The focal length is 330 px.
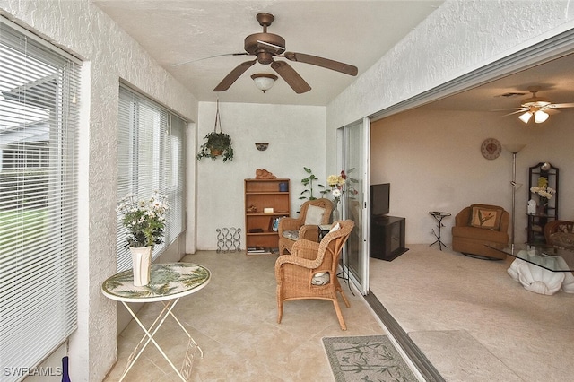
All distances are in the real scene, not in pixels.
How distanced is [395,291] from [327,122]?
3.02m

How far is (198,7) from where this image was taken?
7.26ft

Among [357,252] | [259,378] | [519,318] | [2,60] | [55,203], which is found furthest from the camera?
[357,252]

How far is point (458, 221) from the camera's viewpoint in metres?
5.68

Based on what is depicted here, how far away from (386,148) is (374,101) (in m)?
2.87

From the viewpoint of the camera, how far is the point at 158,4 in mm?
2184

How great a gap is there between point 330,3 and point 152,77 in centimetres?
193

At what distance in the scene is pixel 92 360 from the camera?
2.13m

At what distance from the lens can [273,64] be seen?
2.23m

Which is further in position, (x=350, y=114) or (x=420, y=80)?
(x=350, y=114)

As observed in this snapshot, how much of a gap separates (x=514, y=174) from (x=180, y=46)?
6218 millimetres

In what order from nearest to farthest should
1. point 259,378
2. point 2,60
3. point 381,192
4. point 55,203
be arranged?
point 2,60 < point 55,203 < point 259,378 < point 381,192

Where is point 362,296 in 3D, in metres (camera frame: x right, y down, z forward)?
(0.86, 1.19, 3.68)

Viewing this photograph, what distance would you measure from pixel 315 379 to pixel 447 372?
3.13ft

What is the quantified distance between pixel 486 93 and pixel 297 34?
10.9 ft

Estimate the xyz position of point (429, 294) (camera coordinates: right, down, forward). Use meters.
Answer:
(1.64, 1.20, 3.76)

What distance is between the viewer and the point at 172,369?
7.64 ft

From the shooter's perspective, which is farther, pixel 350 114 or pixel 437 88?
pixel 350 114

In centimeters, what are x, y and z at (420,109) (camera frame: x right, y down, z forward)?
(243, -148, 594)

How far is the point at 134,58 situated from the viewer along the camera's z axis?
2771 mm

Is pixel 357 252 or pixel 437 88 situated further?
pixel 357 252

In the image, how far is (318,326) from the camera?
3.01m

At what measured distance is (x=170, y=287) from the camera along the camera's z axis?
212 centimetres
